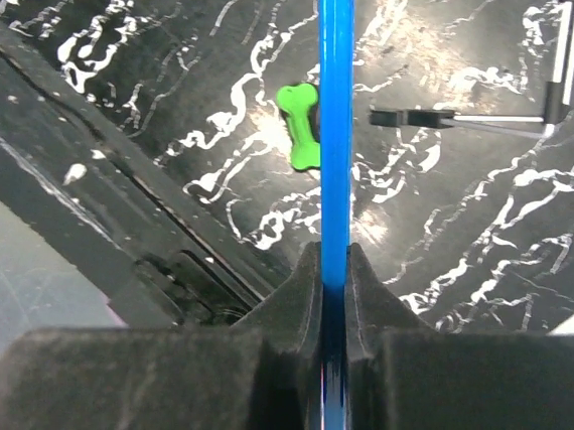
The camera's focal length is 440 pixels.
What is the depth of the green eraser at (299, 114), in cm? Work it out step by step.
Actual span ≈ 7.3 cm
Endpoints: (295, 85), (309, 169)
Apparent span = √((309 − 295)² + (169 − 85)²) = 85 px
Depth = focal length × actual span ÷ apparent span = 440 × 7.3 ÷ 85 = 37.8 cm
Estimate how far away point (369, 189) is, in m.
0.415
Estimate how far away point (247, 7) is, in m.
0.382
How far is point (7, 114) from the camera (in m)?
0.427
